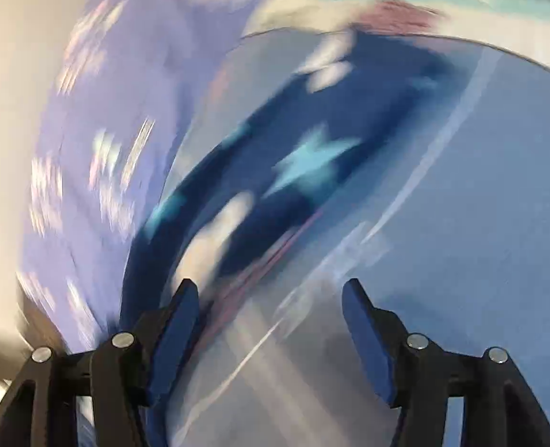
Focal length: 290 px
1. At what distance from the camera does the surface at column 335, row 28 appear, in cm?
24.8cm
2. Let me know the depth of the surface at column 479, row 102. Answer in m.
0.128m
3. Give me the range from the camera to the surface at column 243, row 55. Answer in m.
0.368m
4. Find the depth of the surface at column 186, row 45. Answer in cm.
56.4cm
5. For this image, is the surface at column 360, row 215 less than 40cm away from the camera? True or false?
true
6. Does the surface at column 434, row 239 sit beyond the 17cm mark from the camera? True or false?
false
